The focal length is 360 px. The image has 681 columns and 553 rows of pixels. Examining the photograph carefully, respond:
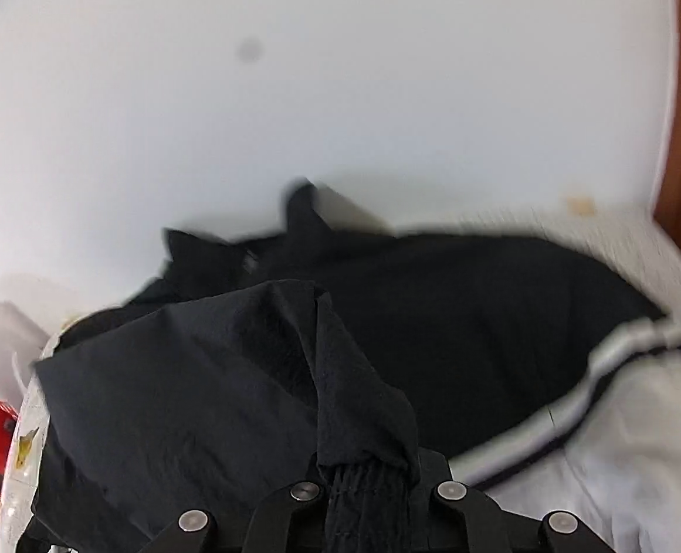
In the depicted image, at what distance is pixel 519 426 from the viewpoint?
0.197m

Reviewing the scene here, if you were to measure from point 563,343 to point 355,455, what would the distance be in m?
0.202

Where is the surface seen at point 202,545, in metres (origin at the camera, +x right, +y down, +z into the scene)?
(-0.030, 0.052, 0.054)

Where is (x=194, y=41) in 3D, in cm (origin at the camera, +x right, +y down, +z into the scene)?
(-13.2, -21.1, 25.1)

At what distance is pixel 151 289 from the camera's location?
0.395m

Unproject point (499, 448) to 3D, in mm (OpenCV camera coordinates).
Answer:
(100, 107, 193)

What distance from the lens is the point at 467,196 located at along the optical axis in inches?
13.79

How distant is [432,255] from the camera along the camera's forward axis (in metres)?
0.303

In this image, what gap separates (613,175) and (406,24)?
27.0 centimetres

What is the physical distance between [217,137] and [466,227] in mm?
269

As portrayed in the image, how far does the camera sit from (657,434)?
0.128 m

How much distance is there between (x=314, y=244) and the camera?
1.091 ft

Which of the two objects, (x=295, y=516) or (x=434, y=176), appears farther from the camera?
(x=434, y=176)

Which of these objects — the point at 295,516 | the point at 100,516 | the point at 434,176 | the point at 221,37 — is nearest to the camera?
the point at 295,516

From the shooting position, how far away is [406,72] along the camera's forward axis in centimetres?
26.8

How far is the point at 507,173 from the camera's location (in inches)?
12.85

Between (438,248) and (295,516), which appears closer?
(295,516)

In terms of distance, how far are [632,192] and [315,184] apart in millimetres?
364

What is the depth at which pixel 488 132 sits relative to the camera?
0.298 meters

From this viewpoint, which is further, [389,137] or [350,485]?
[389,137]

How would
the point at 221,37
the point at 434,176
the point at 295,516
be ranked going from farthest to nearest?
the point at 434,176
the point at 221,37
the point at 295,516

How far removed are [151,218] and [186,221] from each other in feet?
0.161

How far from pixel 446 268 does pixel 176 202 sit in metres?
0.293
